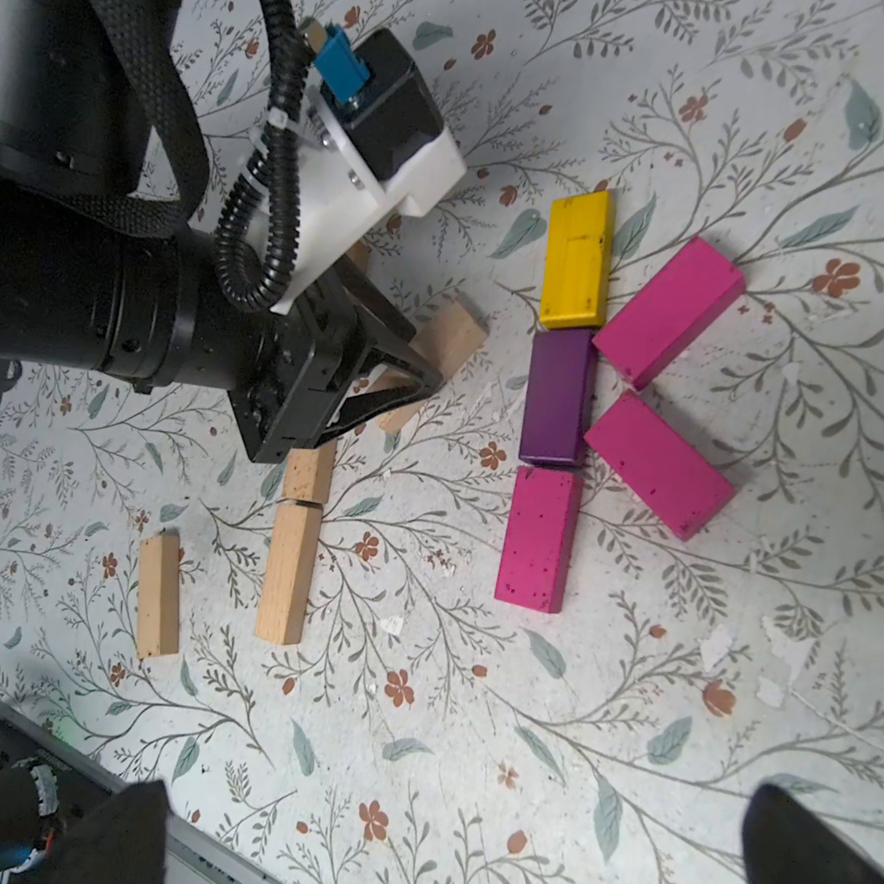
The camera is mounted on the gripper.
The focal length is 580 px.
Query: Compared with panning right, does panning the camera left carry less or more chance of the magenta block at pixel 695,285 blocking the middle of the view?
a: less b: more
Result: a
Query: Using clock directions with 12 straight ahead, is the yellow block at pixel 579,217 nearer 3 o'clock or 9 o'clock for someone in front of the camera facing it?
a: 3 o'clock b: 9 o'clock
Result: b
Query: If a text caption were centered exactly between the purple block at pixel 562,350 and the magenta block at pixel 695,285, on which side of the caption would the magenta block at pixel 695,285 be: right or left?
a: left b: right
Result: b
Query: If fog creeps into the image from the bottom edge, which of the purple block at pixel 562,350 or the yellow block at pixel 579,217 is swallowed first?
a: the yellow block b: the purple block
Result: b
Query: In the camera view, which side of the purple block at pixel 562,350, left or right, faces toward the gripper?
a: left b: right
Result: a
